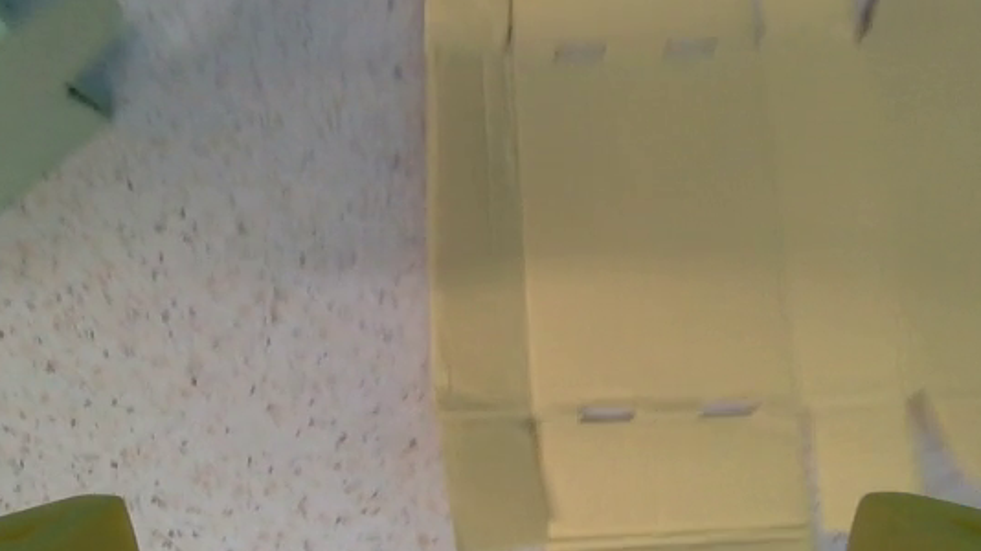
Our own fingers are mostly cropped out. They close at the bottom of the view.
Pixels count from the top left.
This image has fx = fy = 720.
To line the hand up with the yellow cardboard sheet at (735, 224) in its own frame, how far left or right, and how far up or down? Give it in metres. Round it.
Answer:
Go 0.10m right and 0.04m down.
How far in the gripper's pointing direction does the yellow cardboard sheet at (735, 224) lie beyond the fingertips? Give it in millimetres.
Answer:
Something like 188mm.
